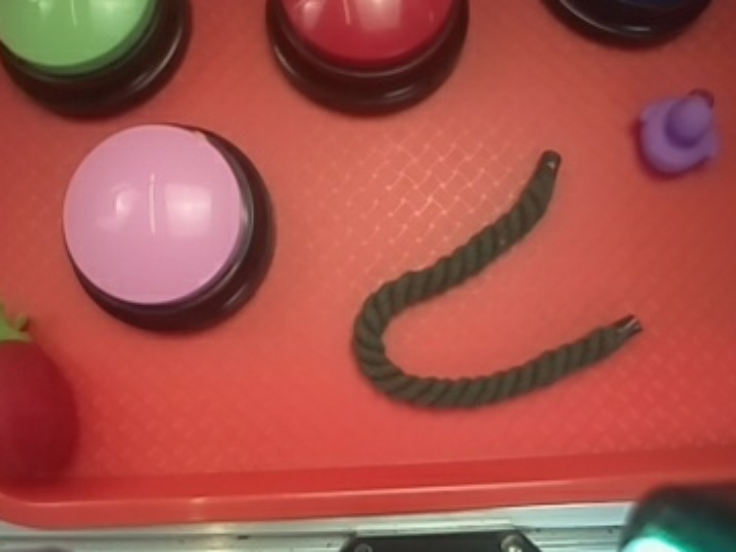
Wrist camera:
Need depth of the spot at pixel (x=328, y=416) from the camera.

28.1 centimetres

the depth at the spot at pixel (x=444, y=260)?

28.7 centimetres

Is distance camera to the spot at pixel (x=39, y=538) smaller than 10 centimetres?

Nope

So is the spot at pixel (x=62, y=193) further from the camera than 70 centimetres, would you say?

Nope

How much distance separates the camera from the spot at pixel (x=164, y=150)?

26.4 centimetres

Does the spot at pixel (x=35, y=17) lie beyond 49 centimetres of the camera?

Nope

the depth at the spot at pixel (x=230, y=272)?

26.7 centimetres

